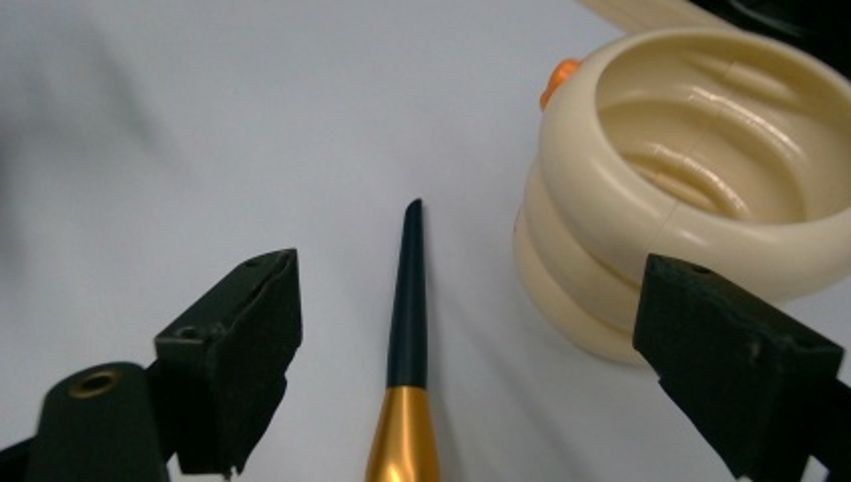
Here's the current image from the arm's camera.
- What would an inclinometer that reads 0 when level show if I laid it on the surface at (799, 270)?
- 63 degrees
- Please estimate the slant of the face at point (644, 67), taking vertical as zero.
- 2 degrees
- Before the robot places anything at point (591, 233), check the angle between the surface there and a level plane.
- 87 degrees
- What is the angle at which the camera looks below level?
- 61 degrees
